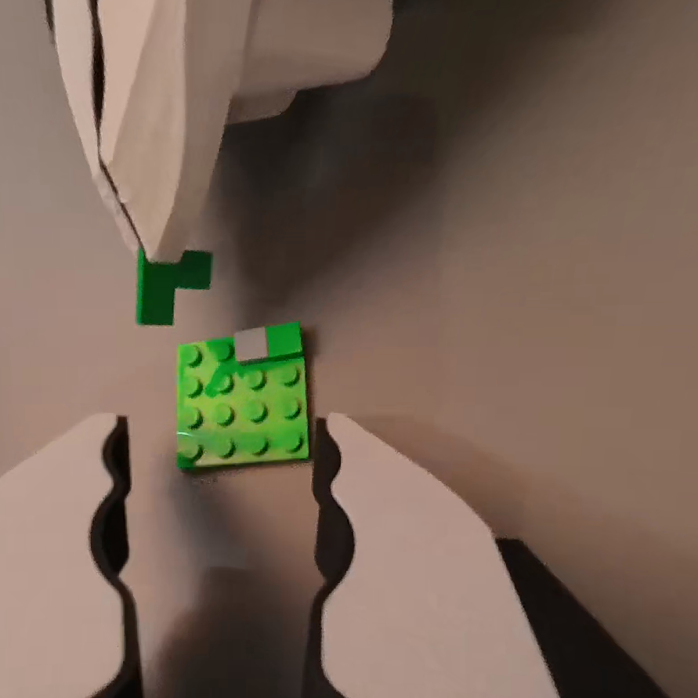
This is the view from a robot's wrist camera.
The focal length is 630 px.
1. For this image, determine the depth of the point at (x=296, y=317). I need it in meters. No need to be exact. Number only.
0.16
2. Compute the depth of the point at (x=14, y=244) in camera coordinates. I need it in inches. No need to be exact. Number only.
7
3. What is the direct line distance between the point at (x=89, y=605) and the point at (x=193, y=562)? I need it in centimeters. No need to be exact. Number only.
7
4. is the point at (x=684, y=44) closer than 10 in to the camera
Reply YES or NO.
YES
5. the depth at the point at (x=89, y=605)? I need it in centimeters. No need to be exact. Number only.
7
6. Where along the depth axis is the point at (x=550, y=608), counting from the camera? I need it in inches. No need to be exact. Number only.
3
